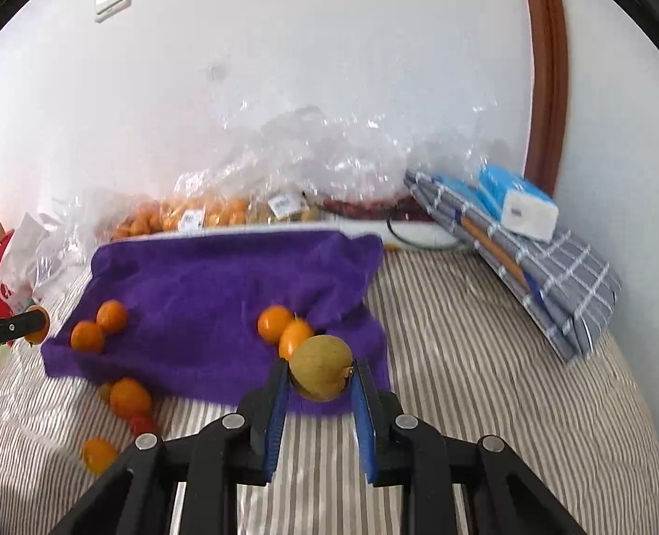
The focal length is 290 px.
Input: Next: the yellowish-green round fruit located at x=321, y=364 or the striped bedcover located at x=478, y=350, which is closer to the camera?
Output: It looks like the yellowish-green round fruit is nearer.
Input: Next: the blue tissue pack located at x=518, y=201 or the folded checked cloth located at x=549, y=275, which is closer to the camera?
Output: It looks like the folded checked cloth is nearer.
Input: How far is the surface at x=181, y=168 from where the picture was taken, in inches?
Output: Depth: 18.5 in.
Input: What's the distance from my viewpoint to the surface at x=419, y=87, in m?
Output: Its depth is about 0.409 m.
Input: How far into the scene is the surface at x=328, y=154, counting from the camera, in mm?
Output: Around 430 mm.
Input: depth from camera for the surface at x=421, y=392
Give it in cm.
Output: About 21.2 cm.
